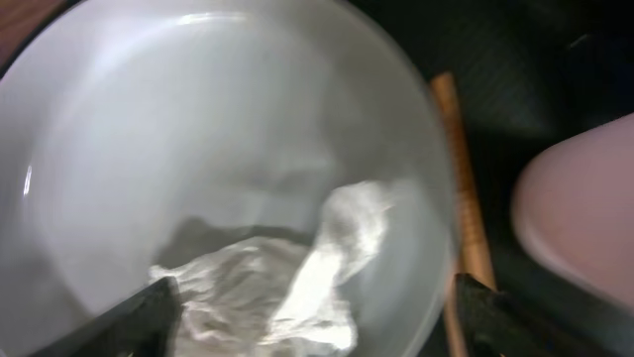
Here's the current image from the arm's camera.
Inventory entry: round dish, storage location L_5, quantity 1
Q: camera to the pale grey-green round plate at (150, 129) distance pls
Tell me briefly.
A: 142mm from the camera.
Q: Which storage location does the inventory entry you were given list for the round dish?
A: L_5
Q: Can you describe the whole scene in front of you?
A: A large, pale grey round dish fills most of the view, with a crumpled piece of white tissue or paper lying in it. To its right are a narrow orange-brown strip and a rounded pink object against a dark background. Dark, blurry shapes show at the bottom edge, and they are probably parts of my gripper.
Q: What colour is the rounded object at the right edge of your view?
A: Pale pink.
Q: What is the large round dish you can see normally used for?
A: It is normally used for holding or serving food.
